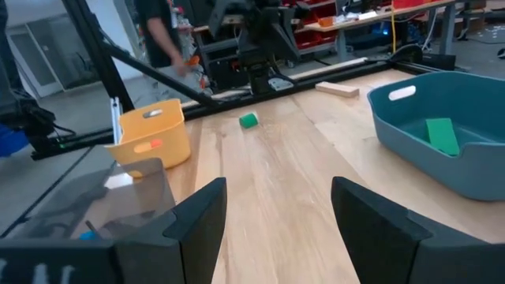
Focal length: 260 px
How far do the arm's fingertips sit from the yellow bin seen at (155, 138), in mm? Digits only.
367
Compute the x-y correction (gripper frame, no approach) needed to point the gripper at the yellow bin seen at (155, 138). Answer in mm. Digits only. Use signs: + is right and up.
[-177, -88]
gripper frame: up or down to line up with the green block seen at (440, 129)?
down
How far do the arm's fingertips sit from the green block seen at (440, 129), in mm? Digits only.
351
